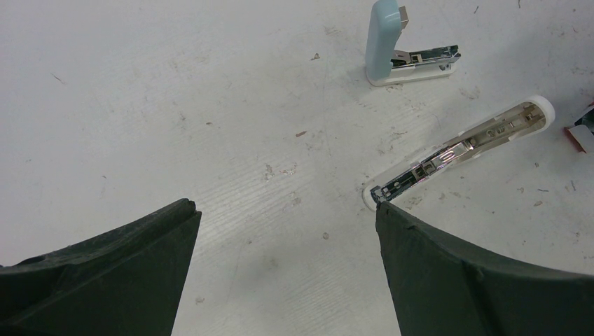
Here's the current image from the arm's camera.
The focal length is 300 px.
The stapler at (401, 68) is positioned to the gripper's right.
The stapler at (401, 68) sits 321 mm from the camera.
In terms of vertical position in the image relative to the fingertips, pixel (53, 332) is further down.
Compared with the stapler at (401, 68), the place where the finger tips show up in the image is lower.
